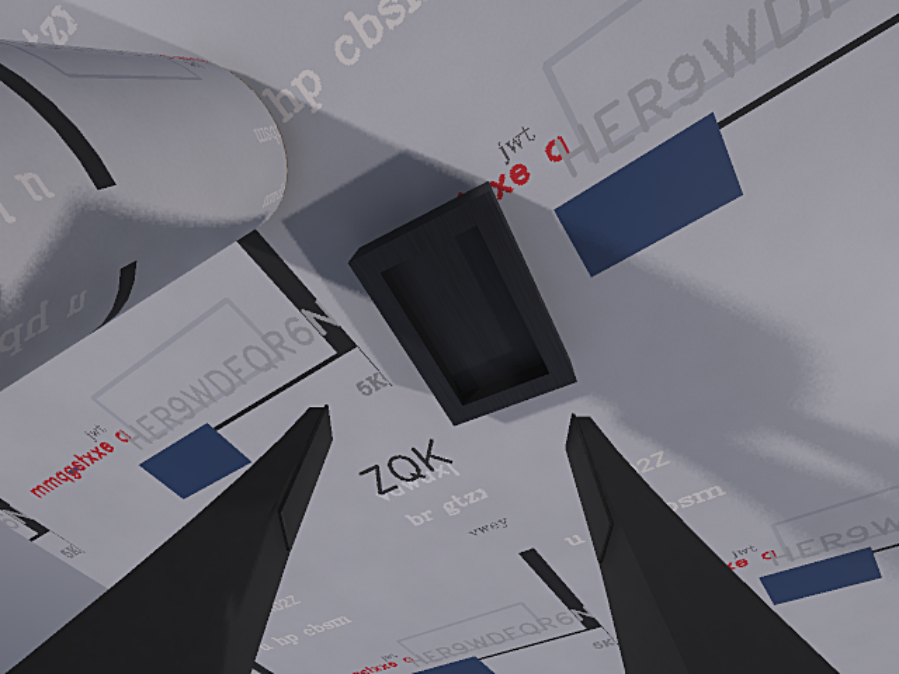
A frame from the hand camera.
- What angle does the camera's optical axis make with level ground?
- 60°.
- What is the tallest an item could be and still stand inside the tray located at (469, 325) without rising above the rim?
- 8 millimeters.
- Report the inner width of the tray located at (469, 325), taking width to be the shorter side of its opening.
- 36 millimeters.
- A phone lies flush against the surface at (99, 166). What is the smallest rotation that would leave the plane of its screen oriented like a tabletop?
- 90°.
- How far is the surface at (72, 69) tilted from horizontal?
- 90°.
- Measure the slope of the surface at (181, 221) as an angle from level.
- 90°.
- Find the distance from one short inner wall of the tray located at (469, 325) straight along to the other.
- 61 millimeters.
